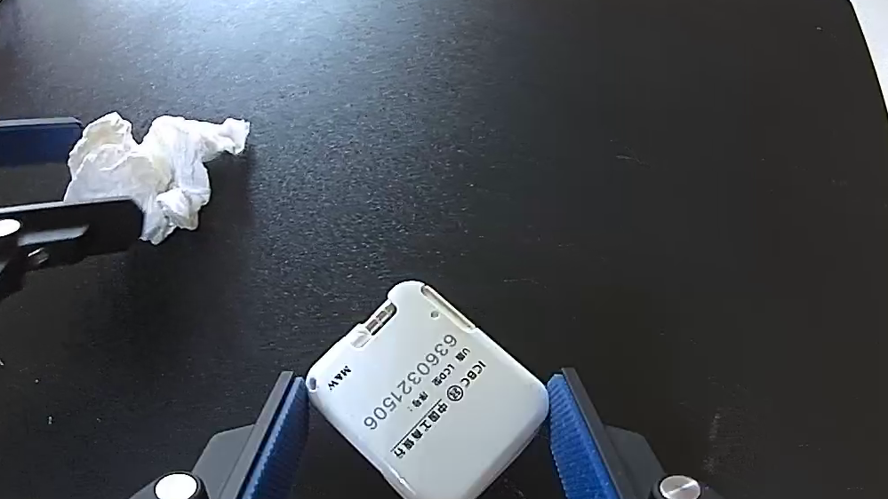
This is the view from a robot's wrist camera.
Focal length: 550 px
(1) Could a parallel gripper set to 10 cm close around the white square plastic case?
Solution: yes
(2) Find which of the white square plastic case and the white tissue lies farther from the camera.
Solution: the white tissue
(3) Quick check: how far is the white tissue at (159, 172) from the white square plastic case at (426, 397) in cm?
Solution: 13 cm
